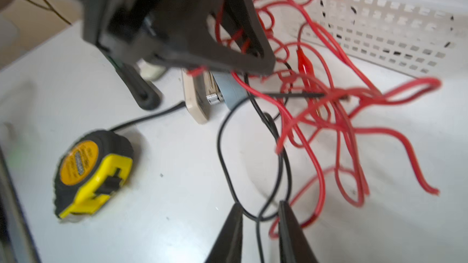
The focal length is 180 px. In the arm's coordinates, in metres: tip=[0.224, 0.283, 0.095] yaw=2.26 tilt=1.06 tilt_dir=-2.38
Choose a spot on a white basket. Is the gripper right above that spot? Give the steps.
White basket: pixel (418, 30)
Where the gripper would land: (271, 224)
Offset right in the image ≈ 0.137 m
Offset up in the image ≈ 0.129 m
Image right, in the arm's axes = (cos(yaw), sin(yaw)) = (cos(2.26), sin(2.26)) = (-0.636, 0.772)
Image up, in the arm's axes = (-sin(yaw), cos(yaw)) = (-0.772, -0.636)
Move = offset right × image right + offset up × image up = 0.137 × (-0.636, 0.772) + 0.129 × (-0.772, -0.636) = (-0.187, 0.024) m
New position = tip + move = (0.224, 0.283) + (-0.187, 0.024) = (0.037, 0.307) m
Distance to move = √((-0.187)² + 0.024²) = 0.189 m
Lined up (within 0.02 m)? 0.189 ≥ 0.02, so no
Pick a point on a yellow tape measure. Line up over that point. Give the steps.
Yellow tape measure: pixel (94, 168)
Where the gripper would land: (271, 224)
Offset right in the image ≈ -0.168 m
Offset up in the image ≈ 0.045 m
Image right, in the arm's axes = (cos(yaw), sin(yaw)) = (cos(2.26), sin(2.26)) = (-0.636, 0.772)
Image up, in the arm's axes = (-sin(yaw), cos(yaw)) = (-0.772, -0.636)
Move = offset right × image right + offset up × image up = -0.168 × (-0.636, 0.772) + 0.045 × (-0.772, -0.636) = (0.072, -0.158) m
New position = tip + move = (0.224, 0.283) + (0.072, -0.158) = (0.296, 0.125) m
Distance to move = √(0.072² + (-0.158)²) = 0.174 m
Lined up before moving (within 0.02 m)? 0.174 ≥ 0.02, so no
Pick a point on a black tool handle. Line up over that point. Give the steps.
Black tool handle: pixel (146, 98)
Where the gripper would land: (271, 224)
Offset right in the image ≈ -0.164 m
Offset up in the image ≈ 0.142 m
Image right, in the arm's axes = (cos(yaw), sin(yaw)) = (cos(2.26), sin(2.26)) = (-0.636, 0.772)
Image up, in the arm's axes = (-sin(yaw), cos(yaw)) = (-0.772, -0.636)
Move = offset right × image right + offset up × image up = -0.164 × (-0.636, 0.772) + 0.142 × (-0.772, -0.636) = (-0.005, -0.217) m
New position = tip + move = (0.224, 0.283) + (-0.005, -0.217) = (0.219, 0.066) m
Distance to move = √((-0.005)² + (-0.217)²) = 0.217 m
Lined up before moving (within 0.02 m)? 0.217 ≥ 0.02, so no
